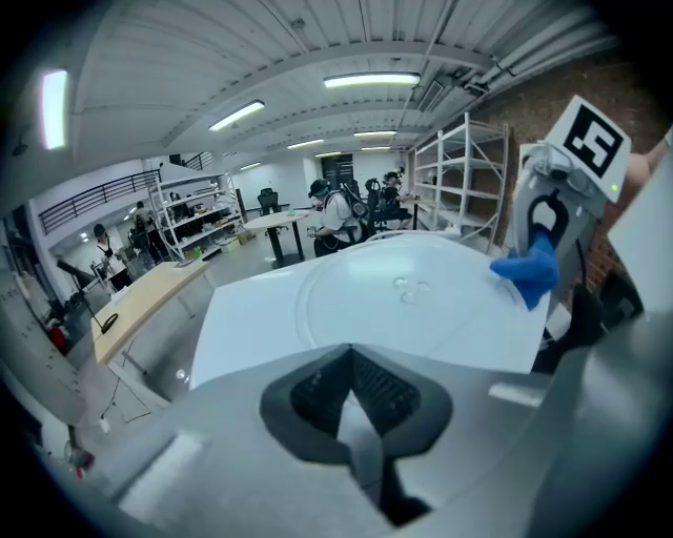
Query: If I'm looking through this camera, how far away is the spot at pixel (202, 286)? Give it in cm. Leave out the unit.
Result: 203.4
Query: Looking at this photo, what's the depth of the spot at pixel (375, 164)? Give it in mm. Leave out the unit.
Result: 4754
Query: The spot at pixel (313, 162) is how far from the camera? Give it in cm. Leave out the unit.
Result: 484.1
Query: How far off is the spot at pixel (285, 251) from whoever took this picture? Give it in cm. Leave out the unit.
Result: 288.4
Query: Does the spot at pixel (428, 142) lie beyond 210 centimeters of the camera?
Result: yes
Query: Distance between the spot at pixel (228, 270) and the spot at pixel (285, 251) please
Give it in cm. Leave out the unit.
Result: 109.3
